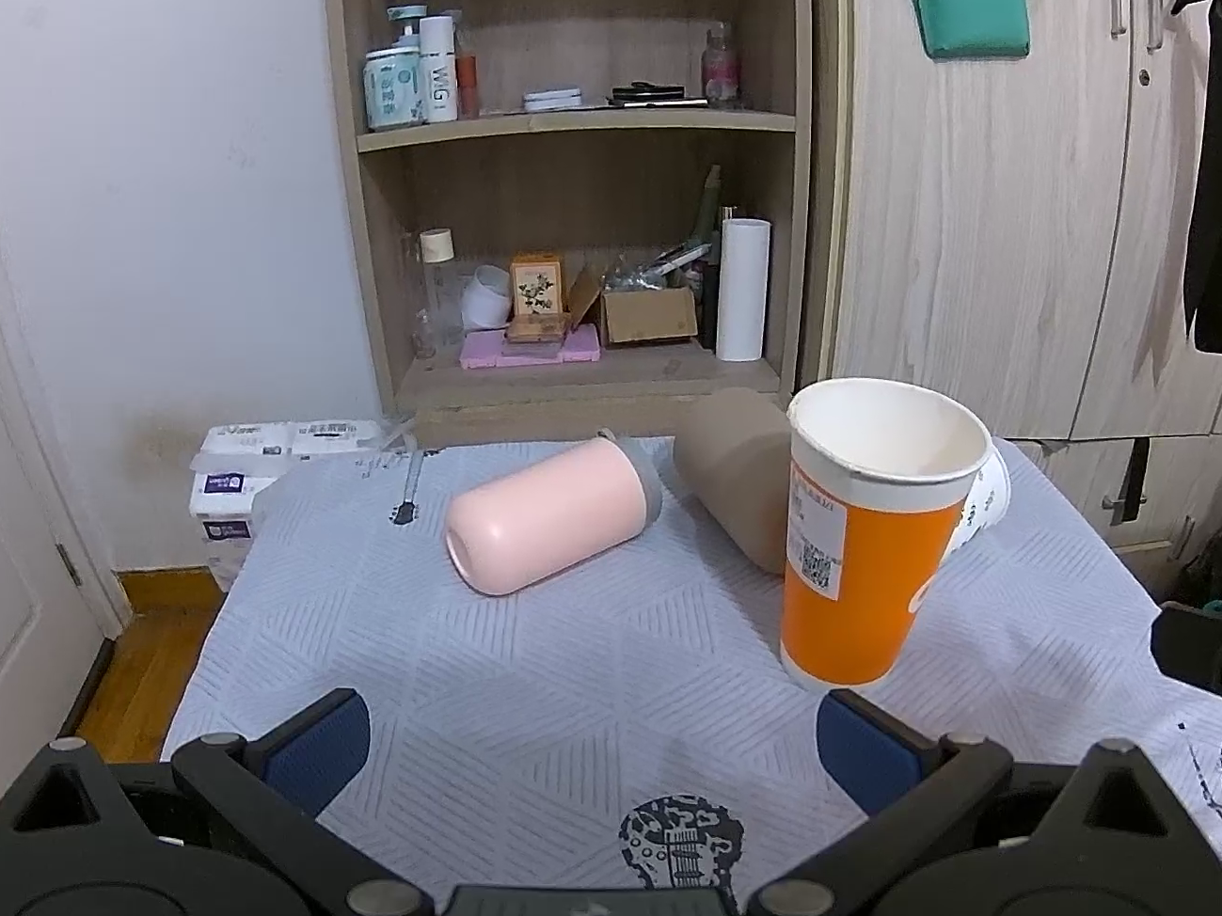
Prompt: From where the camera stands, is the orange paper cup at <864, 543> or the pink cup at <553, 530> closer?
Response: The orange paper cup.

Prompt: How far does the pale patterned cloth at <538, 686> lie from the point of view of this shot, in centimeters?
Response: 33.3 centimeters.

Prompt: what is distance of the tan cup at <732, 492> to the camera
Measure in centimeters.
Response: 38.0 centimeters.

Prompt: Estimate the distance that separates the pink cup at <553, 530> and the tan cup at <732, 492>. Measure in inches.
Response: 3.9 inches.

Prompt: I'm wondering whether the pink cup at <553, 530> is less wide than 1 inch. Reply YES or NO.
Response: NO.

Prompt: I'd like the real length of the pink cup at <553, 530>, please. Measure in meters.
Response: 0.123 meters.

